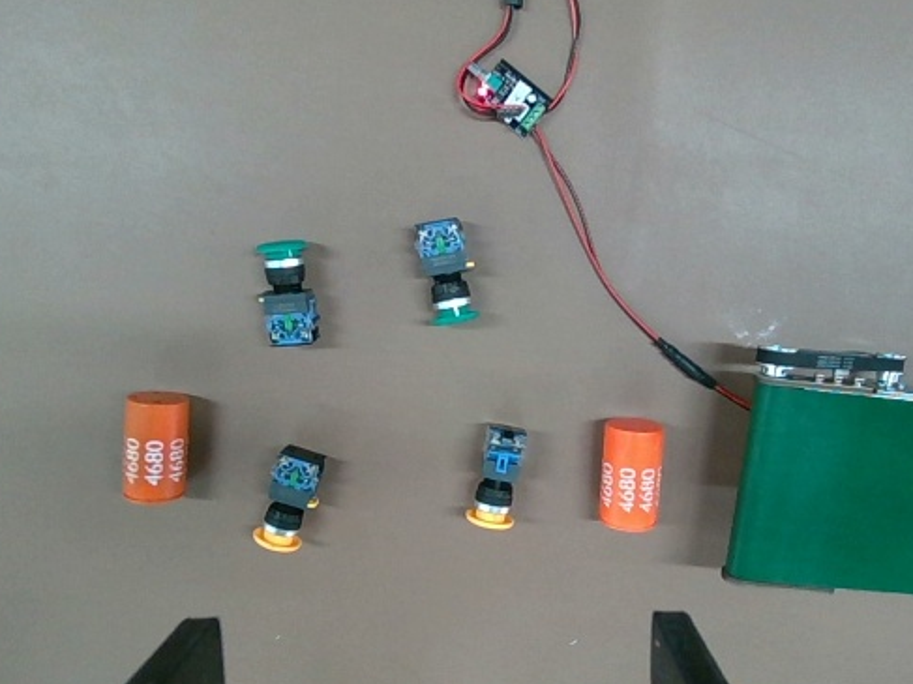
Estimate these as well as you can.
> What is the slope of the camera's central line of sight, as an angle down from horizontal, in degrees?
82°
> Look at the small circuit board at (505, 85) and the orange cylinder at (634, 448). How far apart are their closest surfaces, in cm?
22 cm
